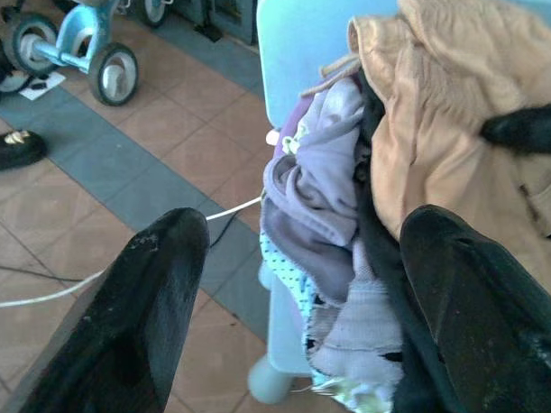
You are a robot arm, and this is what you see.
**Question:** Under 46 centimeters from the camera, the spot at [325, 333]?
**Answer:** yes

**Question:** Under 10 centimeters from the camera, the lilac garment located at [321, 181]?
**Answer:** no

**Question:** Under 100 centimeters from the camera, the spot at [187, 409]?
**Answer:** yes

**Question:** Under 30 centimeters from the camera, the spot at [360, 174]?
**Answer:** yes

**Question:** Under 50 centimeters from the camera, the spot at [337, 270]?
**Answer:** yes

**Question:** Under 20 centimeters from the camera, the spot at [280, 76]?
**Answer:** no

